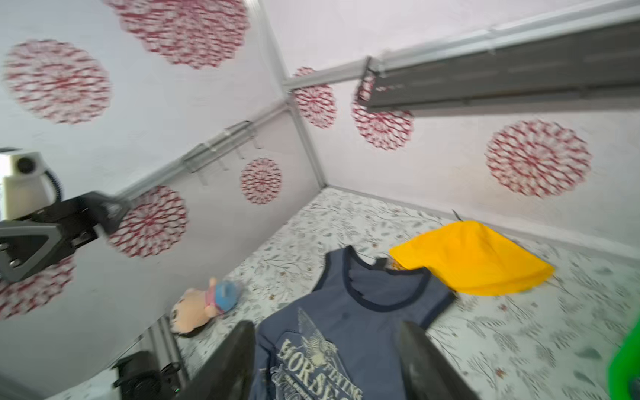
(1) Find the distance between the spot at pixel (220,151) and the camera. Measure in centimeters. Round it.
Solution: 84 centimeters.
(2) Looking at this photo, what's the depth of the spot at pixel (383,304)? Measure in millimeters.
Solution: 577 millimeters.
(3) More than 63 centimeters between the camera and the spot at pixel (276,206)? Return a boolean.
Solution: True
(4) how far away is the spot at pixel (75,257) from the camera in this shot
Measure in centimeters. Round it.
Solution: 68 centimeters.
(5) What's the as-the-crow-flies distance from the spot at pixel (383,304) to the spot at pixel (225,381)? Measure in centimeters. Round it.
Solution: 57 centimeters.
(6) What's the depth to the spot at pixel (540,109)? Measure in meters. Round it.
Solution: 0.46 meters.
